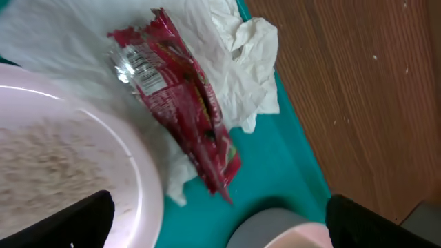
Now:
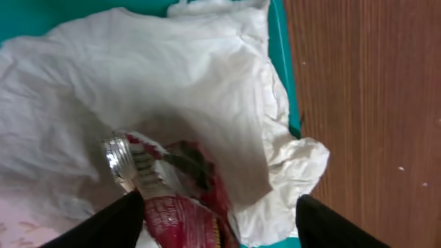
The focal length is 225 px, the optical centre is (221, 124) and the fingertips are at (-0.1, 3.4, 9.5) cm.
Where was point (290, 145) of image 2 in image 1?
[242, 28]
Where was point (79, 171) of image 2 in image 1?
[93, 68]
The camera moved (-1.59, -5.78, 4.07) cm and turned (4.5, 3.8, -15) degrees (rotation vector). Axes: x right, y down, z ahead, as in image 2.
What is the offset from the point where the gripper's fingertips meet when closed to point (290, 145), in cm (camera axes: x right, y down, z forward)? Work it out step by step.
Match in image 1: (242, 28)
Lens distortion: small
Without the rotation = (242, 28) rotated by (-4.5, -3.8, 15) degrees = (248, 55)
Shift in y = 55 - 145 = -90 px
Pixels from centre = 55 - 124 = -69 px
Depth = (focal length * move down - pixels from centre * move ahead) / shift = (225 * (-5.78) - (-69) * 4.07) / (-90) = (-1300.5 - (-280.83)) / (-90) = -1019.67 / (-90) = 11.3 cm
Right of the camera = (x - centre x) * depth / focal length = (290 - 221) * 11.3 / 225 = 3.5 cm
Down from the camera = (y - centre y) * depth / focal length = (145 - 124) * 11.3 / 225 = 1.1 cm
From the fingertips = (right, down, depth) - fingertips = (3.5, 1.1, 11.3) - (-0.1, 3.4, 9.5) = (3.6, -2.3, 1.8) cm
If I closed now, would that point be between the fingertips? no
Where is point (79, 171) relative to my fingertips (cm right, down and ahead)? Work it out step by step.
Match in image 1: (93, 68)
Lens distortion: small
Without the rotation = (93, 68) rotated by (-4.5, -3.8, 15) degrees = (93, 51)
Shift in y = 51 - 171 = -120 px
Pixels from centre = 51 - 124 = -73 px
Depth = (focal length * move down - pixels from centre * move ahead) / shift = (225 * (-5.78) - (-73) * 4.07) / (-120) = (-1300.5 - (-297.11)) / (-120) = -1003.39 / (-120) = 8.4 cm
Right of the camera = (x - centre x) * depth / focal length = (79 - 221) * 8.4 / 225 = -5.3 cm
Down from the camera = (y - centre y) * depth / focal length = (171 - 124) * 8.4 / 225 = 1.8 cm
From the fingertips = (right, down, depth) - fingertips = (-5.3, 1.8, 8.4) - (-0.1, 3.4, 9.5) = (-5.2, -1.6, -1.1) cm
If I closed now, would that point be between the fingertips? no
